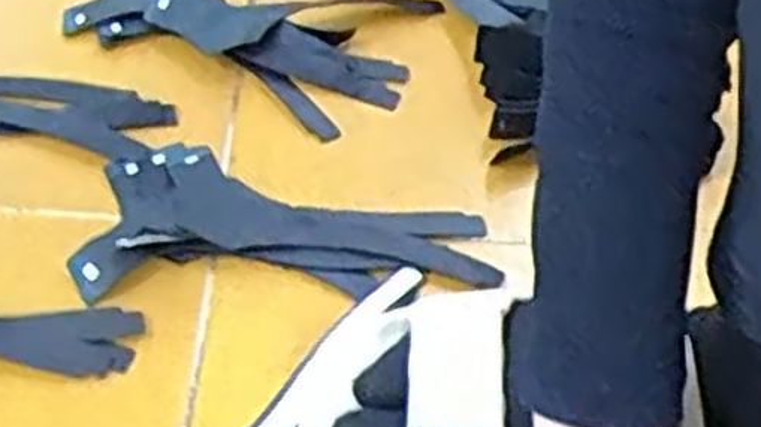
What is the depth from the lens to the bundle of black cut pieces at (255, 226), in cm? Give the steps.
Opposite edges: (71, 278), (497, 270)
Real size across the line of sight ≈ 22.8 cm
Size in pixels = √((497 - 71)² + (278 - 270)²) = 426 px
Focal length ≈ 1090 px
Depth = focal length · real size / size in pixels = 1090 · 22.8 / 426 = 58.3 cm
